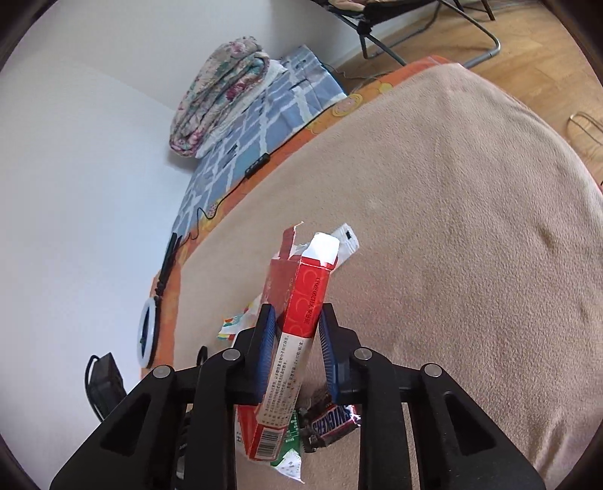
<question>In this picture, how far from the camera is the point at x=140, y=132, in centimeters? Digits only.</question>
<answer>106.7</answer>
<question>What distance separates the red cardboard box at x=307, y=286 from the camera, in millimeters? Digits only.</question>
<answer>103</answer>
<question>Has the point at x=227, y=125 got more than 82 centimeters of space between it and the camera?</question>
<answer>yes</answer>
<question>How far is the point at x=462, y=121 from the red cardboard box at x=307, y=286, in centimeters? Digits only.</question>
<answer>23.0</answer>
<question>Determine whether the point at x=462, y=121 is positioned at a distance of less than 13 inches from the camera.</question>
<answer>yes</answer>
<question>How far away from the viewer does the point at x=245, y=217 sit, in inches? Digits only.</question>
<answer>14.6</answer>
